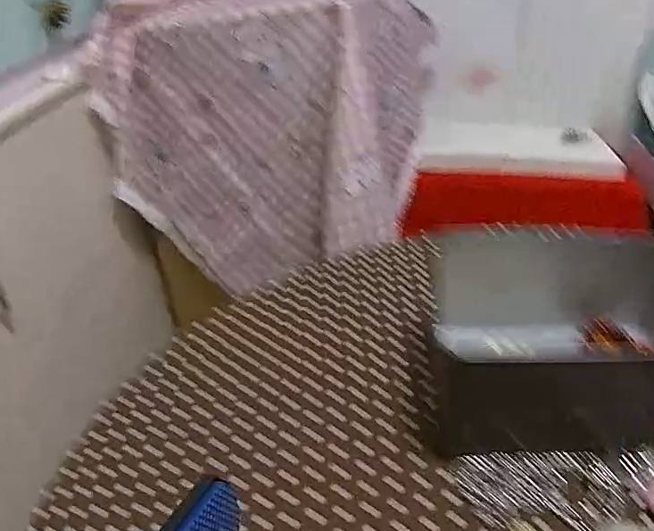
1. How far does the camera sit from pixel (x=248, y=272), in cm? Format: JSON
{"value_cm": 108}
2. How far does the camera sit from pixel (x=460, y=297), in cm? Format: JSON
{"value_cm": 29}
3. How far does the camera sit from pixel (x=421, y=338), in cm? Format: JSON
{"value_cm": 31}
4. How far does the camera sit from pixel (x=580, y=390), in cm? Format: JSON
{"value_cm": 20}
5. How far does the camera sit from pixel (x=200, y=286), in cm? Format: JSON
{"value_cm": 116}
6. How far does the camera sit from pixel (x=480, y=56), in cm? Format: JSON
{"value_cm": 150}
